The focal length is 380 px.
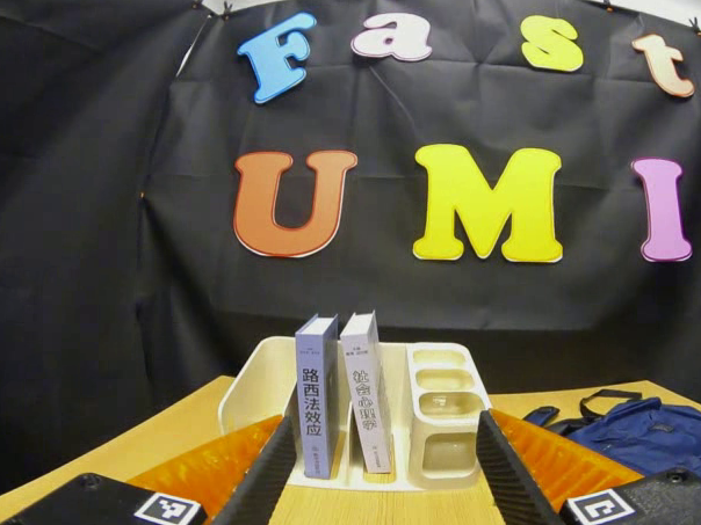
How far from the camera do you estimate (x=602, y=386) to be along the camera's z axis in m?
0.716

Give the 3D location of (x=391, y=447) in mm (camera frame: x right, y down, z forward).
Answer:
(57, 331, 508)

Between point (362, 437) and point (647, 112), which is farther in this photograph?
point (647, 112)

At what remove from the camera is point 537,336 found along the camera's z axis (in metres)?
0.726

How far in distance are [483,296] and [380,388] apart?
389mm

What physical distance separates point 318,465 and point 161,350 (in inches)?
25.70

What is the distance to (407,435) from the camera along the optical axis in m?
0.549

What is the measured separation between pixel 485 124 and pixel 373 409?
0.744 meters

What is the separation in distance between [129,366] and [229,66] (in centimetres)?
99.6

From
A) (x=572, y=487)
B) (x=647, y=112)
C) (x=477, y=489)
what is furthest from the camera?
(x=647, y=112)

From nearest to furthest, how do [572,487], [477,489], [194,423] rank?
[572,487] → [477,489] → [194,423]

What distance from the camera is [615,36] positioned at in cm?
66.7

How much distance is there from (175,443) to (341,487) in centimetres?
27.1

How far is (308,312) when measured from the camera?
32.35 inches

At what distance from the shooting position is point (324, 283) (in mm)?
822

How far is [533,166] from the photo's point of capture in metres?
0.751

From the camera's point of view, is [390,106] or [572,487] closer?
[572,487]

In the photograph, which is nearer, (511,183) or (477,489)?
(477,489)

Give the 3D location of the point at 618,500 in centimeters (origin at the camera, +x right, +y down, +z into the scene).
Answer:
(6.2, 6.7, 5.2)

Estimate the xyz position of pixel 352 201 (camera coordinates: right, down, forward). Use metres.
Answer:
(0.002, -0.158, 0.826)

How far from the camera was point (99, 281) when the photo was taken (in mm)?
752

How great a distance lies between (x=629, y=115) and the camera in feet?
2.172

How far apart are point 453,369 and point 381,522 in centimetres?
27.9
